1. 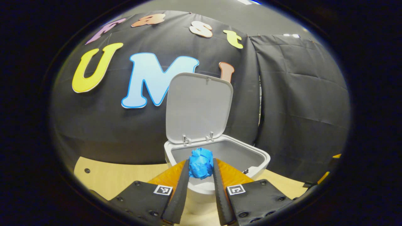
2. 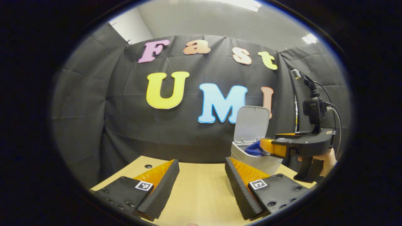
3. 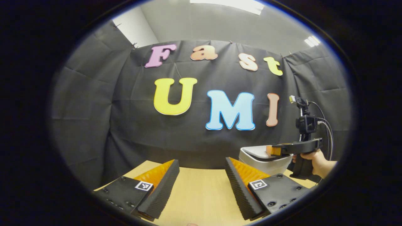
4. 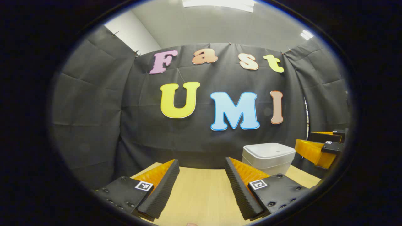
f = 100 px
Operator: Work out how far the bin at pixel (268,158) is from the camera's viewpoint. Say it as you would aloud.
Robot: two hundred eighty-three millimetres
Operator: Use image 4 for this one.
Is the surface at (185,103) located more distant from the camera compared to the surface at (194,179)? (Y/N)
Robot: Y
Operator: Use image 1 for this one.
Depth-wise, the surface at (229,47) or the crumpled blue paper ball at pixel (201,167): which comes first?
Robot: the crumpled blue paper ball at pixel (201,167)
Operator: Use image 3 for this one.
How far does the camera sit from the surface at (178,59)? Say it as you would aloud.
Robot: eight hundred twenty-one millimetres
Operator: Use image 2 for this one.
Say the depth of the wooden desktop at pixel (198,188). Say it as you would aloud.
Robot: four hundred thirty-seven millimetres
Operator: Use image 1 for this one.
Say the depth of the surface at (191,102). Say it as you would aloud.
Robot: two hundred seventy-five millimetres
